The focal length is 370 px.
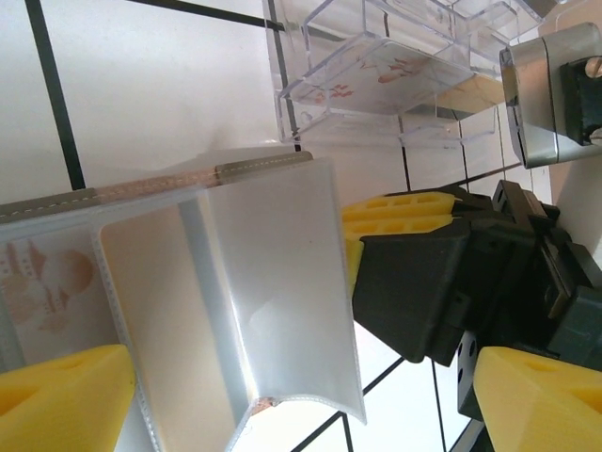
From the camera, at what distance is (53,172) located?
112 mm

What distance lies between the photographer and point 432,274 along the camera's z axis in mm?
134

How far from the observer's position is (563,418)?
0.210ft

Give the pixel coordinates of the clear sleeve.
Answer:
(273,282)

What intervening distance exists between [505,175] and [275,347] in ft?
1.159

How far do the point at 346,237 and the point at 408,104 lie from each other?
4.76 inches

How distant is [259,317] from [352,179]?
10.4cm

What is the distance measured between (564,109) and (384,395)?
0.606 ft

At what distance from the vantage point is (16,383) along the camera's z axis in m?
0.072

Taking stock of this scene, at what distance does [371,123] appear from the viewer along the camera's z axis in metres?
0.226

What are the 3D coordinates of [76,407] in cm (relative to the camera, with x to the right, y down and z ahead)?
(-4.4, 3.5, 7.2)

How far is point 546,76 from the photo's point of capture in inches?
4.21

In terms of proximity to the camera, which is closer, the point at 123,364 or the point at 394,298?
the point at 123,364

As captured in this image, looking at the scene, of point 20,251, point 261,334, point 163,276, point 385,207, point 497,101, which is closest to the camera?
point 20,251

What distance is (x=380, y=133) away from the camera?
233mm

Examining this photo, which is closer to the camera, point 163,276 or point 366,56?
point 163,276

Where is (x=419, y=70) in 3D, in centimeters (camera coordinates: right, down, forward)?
(5.9, -7.7, 18.0)

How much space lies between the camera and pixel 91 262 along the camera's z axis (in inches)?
4.50
